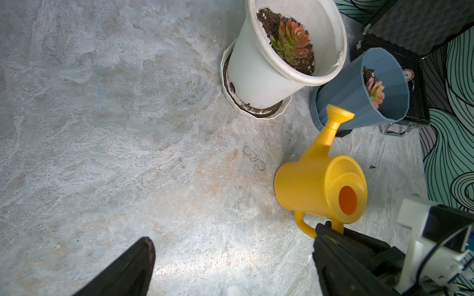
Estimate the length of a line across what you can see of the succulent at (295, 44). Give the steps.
Physical span ≈ 5.7 cm
Edges: (278, 32), (307, 53)
Span in pixels = √((307 - 278)² + (53 - 32)²) = 36 px
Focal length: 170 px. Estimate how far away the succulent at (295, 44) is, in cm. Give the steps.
Depth = focal length · physical span / span in pixels = 170 · 5.7 / 36 = 26.9 cm
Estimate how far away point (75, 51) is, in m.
0.251
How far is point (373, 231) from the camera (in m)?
0.424
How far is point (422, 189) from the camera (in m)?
0.528
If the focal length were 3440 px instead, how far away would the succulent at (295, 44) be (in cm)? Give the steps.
Depth = focal length · physical span / span in pixels = 3440 · 5.7 / 36 = 544.7 cm
